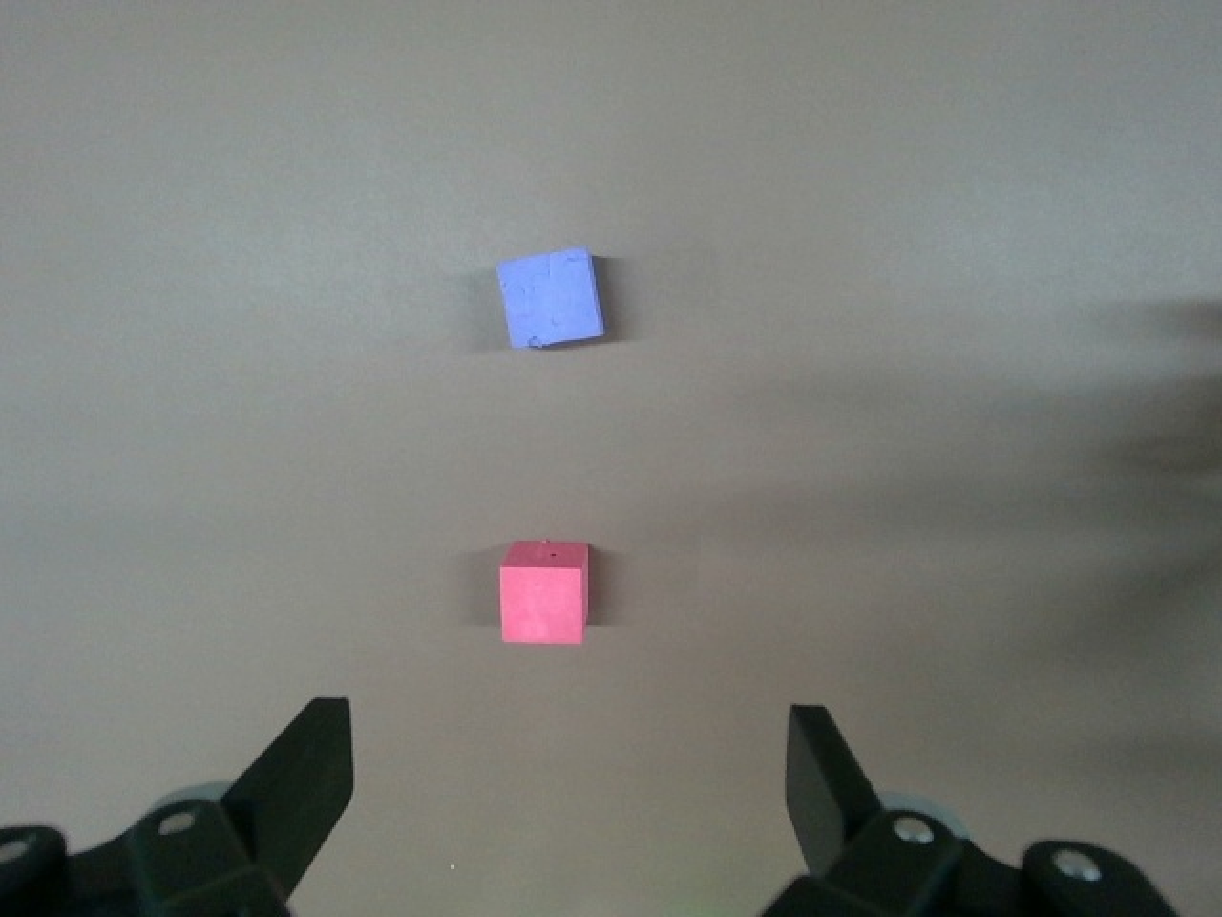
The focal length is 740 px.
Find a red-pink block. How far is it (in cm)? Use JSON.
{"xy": [545, 574], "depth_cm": 53.6}
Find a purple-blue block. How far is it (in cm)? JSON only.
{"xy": [548, 291], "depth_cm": 49.5}
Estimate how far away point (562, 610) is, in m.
0.542
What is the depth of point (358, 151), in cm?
53.6
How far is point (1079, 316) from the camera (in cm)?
54.5
